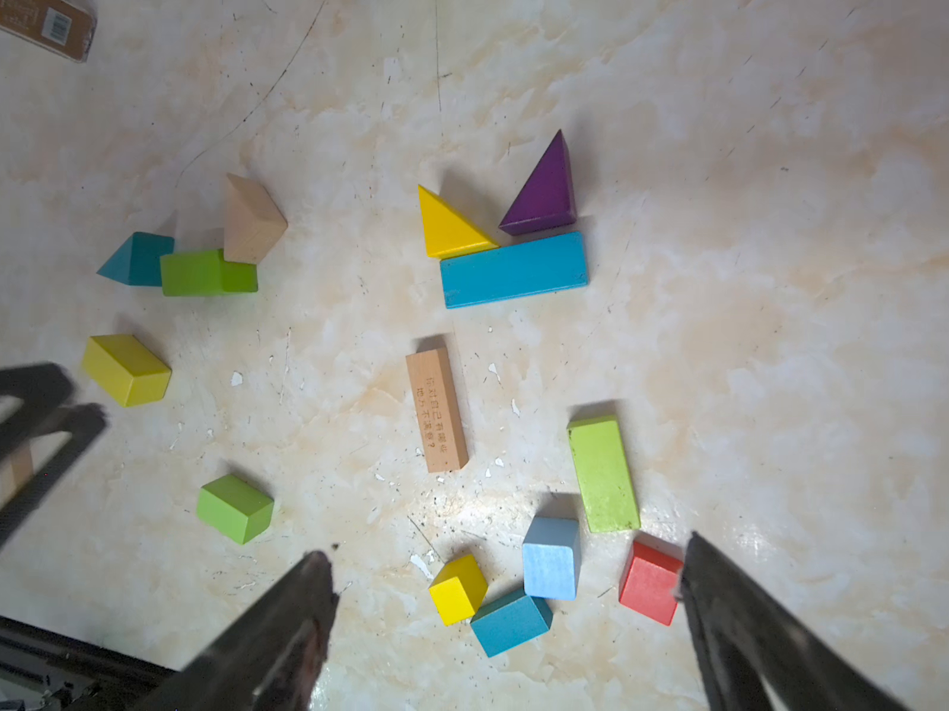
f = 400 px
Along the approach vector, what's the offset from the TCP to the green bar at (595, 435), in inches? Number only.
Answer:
4.9
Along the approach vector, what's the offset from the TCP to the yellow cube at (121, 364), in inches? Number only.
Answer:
8.7
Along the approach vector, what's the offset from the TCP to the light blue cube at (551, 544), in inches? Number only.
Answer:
3.8
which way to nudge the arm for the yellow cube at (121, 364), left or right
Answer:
left
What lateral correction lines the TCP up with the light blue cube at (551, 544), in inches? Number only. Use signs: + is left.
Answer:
-0.9
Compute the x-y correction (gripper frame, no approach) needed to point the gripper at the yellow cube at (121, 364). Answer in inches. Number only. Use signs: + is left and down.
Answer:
12.7, 2.8
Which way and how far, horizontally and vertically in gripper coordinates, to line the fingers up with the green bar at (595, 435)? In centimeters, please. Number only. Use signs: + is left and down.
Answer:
-4.8, 6.1
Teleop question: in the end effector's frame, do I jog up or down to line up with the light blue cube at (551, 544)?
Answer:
down
